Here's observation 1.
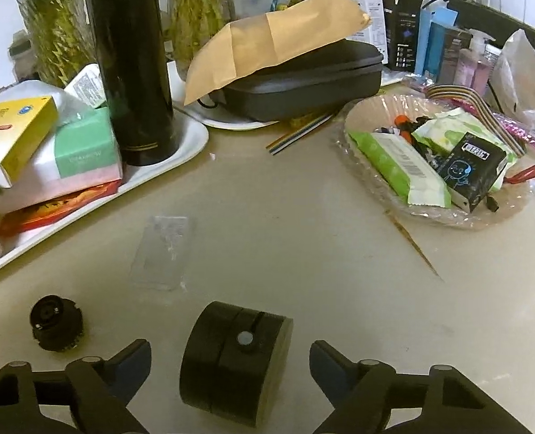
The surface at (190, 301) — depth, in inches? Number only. 8.6
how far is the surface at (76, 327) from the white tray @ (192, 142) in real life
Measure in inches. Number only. 8.6
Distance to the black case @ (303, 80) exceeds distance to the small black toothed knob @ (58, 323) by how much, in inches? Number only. 6.0
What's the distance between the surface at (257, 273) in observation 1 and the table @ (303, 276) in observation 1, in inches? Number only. 1.3
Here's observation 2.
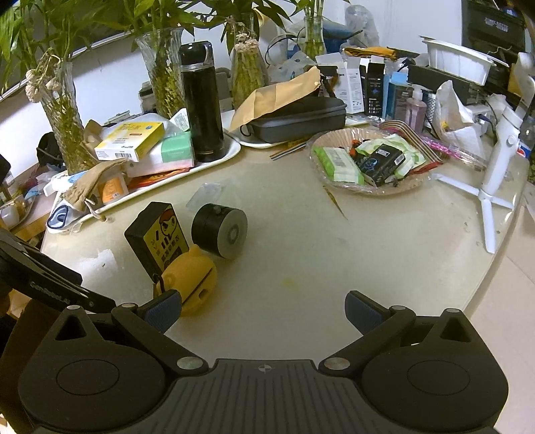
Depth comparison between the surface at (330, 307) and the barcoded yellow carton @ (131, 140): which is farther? barcoded yellow carton @ (131, 140)
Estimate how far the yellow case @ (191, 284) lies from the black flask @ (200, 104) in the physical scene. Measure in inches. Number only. 13.3
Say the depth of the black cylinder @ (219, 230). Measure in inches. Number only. 10.2
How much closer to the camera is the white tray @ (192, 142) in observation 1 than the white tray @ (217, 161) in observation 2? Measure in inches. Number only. 4.2
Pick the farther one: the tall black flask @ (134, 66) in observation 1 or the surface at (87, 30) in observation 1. surface at (87, 30) in observation 1
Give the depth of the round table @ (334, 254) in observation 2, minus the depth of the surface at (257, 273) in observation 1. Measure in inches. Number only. 2.2
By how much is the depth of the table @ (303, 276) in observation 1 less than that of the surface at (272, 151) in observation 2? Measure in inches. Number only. 10.4
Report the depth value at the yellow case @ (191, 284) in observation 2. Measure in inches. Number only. 8.8
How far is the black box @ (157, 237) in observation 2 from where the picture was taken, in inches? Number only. 9.0
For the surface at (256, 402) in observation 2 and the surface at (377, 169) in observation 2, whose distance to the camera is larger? surface at (377, 169) in observation 2
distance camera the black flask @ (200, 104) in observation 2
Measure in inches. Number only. 15.9
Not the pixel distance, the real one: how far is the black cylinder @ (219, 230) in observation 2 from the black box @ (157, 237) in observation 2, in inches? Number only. 2.6
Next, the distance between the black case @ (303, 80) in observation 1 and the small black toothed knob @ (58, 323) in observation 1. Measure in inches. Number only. 12.2
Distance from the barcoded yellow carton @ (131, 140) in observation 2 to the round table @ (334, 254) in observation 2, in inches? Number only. 15.3
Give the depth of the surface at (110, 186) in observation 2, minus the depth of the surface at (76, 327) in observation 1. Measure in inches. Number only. 7.0
